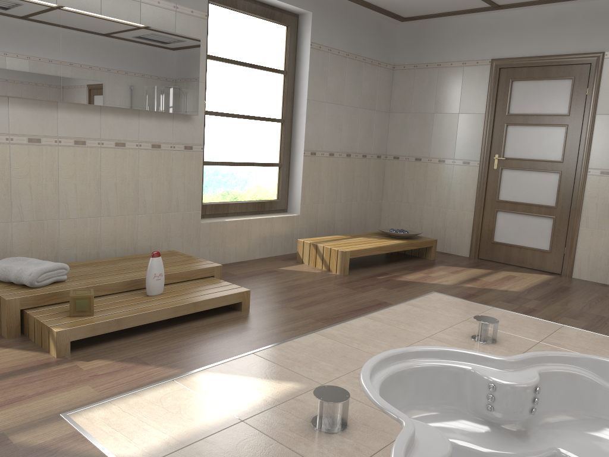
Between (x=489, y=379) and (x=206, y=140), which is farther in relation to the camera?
(x=206, y=140)

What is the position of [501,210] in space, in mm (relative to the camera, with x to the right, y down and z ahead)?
(2090, -193, 5608)

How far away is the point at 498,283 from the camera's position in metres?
4.74

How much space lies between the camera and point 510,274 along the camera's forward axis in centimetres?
514

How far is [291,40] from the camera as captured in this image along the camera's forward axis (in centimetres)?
525

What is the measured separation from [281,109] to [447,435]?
11.6 feet

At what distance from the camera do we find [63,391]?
7.49 ft

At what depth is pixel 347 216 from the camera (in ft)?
20.1

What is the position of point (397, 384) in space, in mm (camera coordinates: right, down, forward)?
(507, 847, 2874)

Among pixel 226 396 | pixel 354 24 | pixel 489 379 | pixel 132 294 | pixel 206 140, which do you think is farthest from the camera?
pixel 354 24

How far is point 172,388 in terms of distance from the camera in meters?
2.37

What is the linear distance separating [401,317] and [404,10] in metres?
3.58

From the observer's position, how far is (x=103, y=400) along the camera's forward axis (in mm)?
2222

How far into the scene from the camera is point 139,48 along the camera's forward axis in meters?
3.82

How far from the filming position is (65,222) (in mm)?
3694

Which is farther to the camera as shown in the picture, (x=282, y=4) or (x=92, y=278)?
(x=282, y=4)

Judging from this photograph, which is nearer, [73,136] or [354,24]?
[73,136]

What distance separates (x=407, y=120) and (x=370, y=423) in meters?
4.70

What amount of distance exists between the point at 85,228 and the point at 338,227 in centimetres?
295

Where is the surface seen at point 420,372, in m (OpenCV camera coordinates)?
(0.65, 0.80, 2.95)

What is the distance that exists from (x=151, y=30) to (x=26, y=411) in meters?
2.80

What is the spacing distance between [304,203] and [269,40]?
64.8 inches

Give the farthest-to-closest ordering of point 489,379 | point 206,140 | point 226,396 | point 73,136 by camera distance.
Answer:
point 206,140 → point 73,136 → point 489,379 → point 226,396
